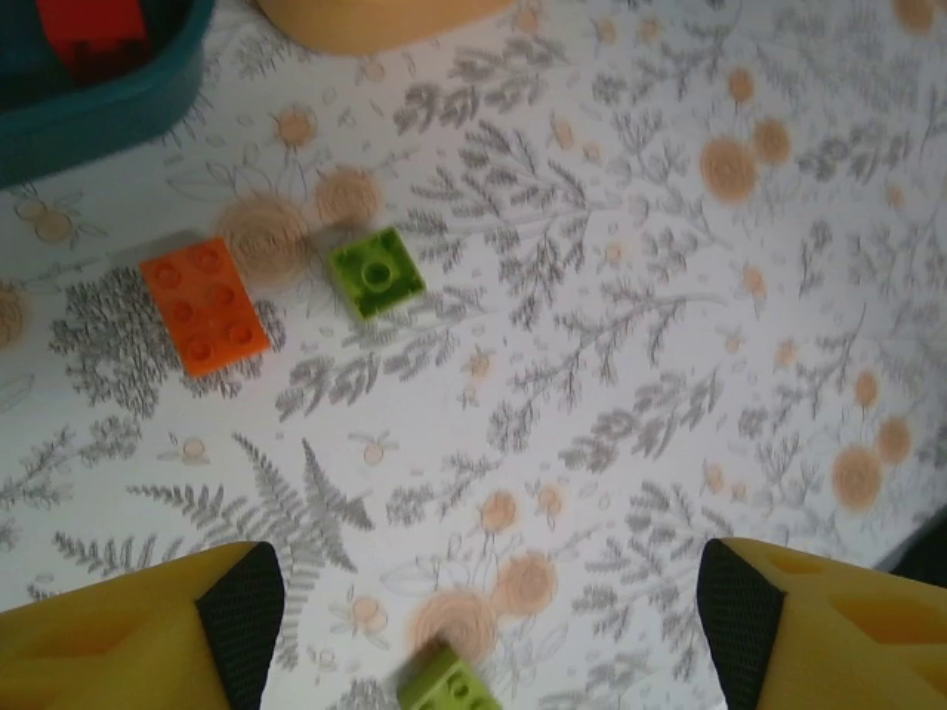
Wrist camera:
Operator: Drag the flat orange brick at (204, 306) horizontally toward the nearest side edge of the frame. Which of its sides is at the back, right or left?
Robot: Right.
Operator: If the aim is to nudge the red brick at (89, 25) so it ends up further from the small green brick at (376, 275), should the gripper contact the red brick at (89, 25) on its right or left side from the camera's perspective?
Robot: Right.
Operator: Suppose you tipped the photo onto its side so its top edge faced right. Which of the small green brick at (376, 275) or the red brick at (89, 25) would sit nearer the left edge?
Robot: The small green brick.
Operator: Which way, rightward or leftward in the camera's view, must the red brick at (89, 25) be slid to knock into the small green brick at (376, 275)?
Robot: Rightward.
